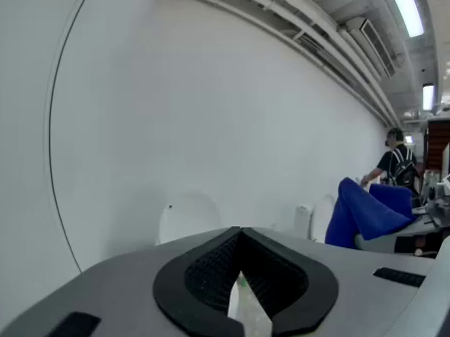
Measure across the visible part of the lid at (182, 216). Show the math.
Real size ≈ 37.1 cm
Edges: (159, 222), (217, 208)
Size in the image = √((217 − 159)² + (222 − 208)²) = 60 px
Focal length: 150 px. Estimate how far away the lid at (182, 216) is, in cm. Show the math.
Distance = focal length × real size ÷ size in the image = 150 × 37.1 ÷ 60 = 92.8 cm
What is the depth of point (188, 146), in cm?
116.5
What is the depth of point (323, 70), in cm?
199.0
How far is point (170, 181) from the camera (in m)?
1.107
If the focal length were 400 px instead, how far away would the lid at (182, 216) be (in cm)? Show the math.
Distance = focal length × real size ÷ size in the image = 400 × 37.1 ÷ 60 = 247.3 cm
